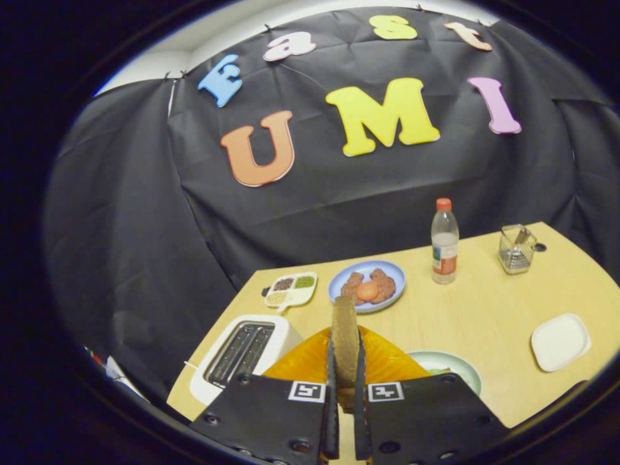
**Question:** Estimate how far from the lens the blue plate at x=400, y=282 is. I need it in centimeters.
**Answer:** 48.6 centimeters

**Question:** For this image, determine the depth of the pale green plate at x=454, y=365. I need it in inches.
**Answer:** 8.1 inches

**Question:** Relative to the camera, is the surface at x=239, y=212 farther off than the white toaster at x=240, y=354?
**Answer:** yes

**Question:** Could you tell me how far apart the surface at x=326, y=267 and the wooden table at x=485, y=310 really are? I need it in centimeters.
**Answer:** 53.5 centimeters

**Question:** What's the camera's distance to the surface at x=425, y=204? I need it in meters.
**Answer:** 0.679 meters

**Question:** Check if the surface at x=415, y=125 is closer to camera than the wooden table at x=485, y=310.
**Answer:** no

